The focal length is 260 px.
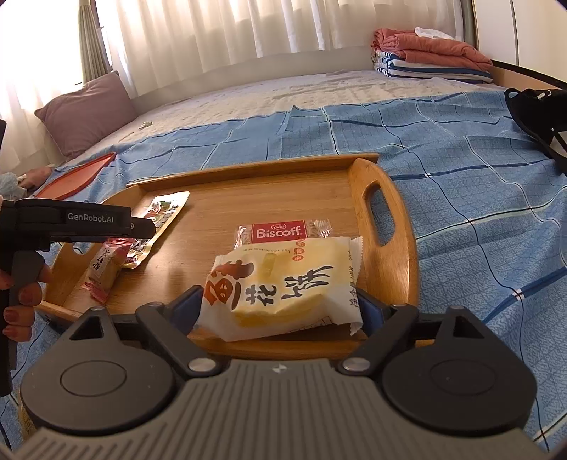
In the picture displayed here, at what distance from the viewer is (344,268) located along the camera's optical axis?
0.13m

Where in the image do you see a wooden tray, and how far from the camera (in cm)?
(400, 226), 17.8 cm

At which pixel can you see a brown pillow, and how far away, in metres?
(85, 109), 1.061 metres

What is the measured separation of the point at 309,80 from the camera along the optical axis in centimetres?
110.6

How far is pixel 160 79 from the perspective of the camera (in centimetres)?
136.4

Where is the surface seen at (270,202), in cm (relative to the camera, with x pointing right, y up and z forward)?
(-1.1, 2.6, 28.7)

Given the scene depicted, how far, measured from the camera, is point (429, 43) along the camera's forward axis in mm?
797

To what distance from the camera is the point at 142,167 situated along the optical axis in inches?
19.26

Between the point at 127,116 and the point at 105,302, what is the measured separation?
1.62 metres

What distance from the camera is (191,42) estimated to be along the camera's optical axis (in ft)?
4.01

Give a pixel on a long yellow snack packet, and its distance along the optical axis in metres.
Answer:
[161, 212], 0.304 metres

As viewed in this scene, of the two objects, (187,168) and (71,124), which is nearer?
(187,168)

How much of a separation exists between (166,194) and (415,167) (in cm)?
33.7

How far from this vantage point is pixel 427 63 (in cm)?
85.8

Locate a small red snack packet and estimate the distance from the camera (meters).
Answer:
(106, 265), 0.209 meters

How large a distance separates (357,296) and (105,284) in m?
0.22

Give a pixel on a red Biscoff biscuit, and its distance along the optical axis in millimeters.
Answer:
(280,232), 227 millimeters

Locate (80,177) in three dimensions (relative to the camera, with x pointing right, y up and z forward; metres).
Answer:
(-0.590, 0.145, 0.606)

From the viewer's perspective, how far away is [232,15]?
3.647ft

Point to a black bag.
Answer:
[534,109]

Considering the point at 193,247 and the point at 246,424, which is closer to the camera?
the point at 246,424

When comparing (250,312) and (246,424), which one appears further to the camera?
(250,312)

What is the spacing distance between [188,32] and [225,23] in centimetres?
23.6
